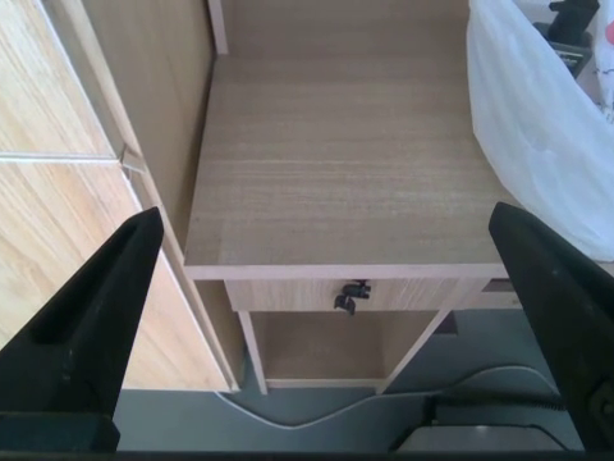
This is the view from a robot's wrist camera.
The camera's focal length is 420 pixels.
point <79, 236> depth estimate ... 40.5 centimeters.
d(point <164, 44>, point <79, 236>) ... 20.1 centimeters.
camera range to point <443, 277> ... 42.2 centimeters.
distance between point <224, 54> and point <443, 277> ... 40.6 centimeters.
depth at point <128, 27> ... 30.4 centimeters.
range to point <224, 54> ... 57.5 centimeters.
